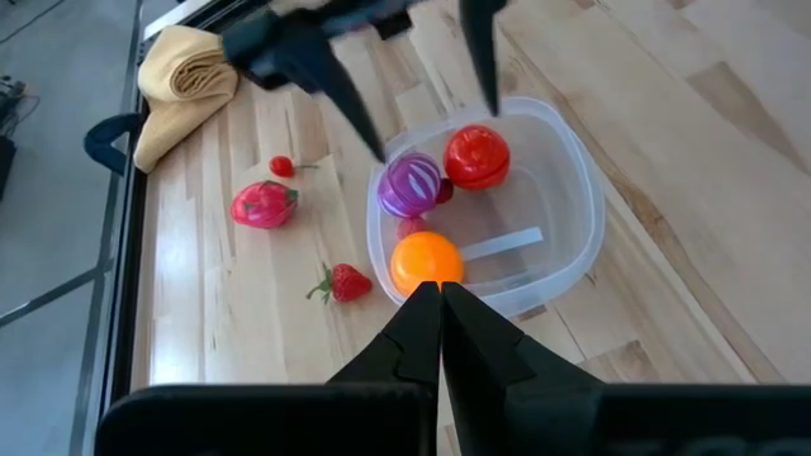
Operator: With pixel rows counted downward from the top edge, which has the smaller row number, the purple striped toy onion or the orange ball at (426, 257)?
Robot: the purple striped toy onion
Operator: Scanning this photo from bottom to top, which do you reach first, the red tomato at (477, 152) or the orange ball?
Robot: the orange ball
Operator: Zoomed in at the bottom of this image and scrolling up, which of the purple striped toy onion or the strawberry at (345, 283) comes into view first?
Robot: the strawberry
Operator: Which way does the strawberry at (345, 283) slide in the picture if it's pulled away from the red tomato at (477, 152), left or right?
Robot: left
